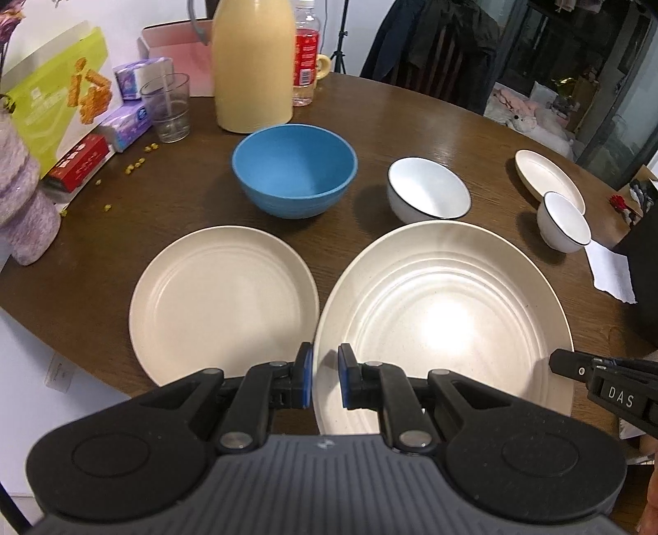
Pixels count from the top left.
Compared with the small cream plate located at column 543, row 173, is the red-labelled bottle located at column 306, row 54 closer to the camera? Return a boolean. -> true
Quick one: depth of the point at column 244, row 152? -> About 0.353m from the camera.
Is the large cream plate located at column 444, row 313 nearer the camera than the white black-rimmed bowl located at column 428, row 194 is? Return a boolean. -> true
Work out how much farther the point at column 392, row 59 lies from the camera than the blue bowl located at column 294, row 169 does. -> The point at column 392, row 59 is farther by 0.621m.
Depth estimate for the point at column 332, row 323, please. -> It's roughly 0.162m from the lens.
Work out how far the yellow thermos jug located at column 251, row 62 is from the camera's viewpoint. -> Its depth is about 0.364m.
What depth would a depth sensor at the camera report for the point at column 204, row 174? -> About 0.413m.
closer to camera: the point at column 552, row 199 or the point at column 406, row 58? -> That would be the point at column 552, row 199.
